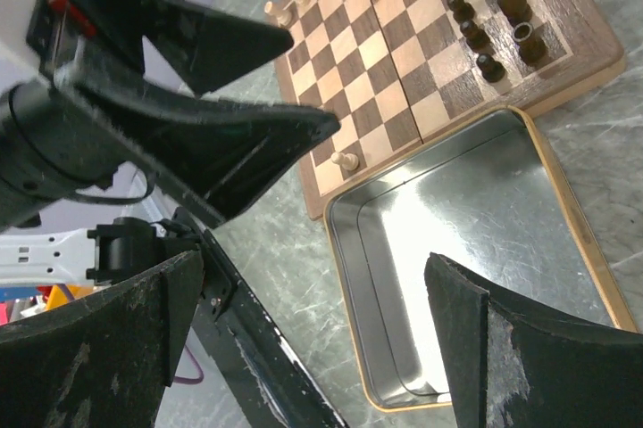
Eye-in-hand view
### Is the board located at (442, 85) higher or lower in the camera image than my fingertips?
higher

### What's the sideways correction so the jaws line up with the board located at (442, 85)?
right 10.1 centimeters

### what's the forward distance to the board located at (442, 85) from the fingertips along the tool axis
about 20.8 centimeters

